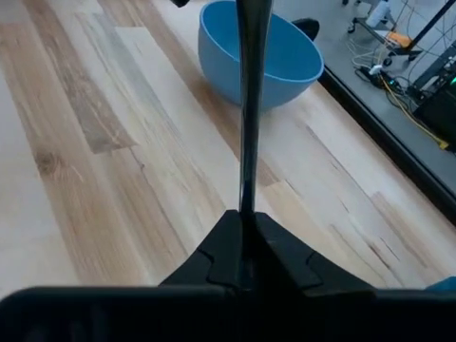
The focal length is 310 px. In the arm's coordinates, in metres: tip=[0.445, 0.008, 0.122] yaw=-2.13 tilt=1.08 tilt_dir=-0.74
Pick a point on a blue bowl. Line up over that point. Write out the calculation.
Blue bowl: pixel (293, 57)
Going straight down, the gripper lands at: (172, 323)
Gap right in the picture ≈ 0.116 m
Gap up in the picture ≈ 0.314 m
Picture right, in the arm's axes = (cos(yaw), sin(yaw)) = (cos(-2.13), sin(-2.13)) = (-0.531, -0.848)
Picture up, in the arm's axes = (-sin(yaw), cos(yaw)) = (0.848, -0.531)
Move = gap right * picture right + gap up * picture up = 0.116 * (-0.531, -0.848) + 0.314 * (0.848, -0.531) = (0.205, -0.265) m
New position = tip + move = (0.445, 0.008) + (0.205, -0.265) = (0.650, -0.257) m
Length of the move = sqrt(0.205^2 + (-0.265)^2) = 0.335 m
Already lined up (within 0.02 m)? 0.335 >= 0.02, so no
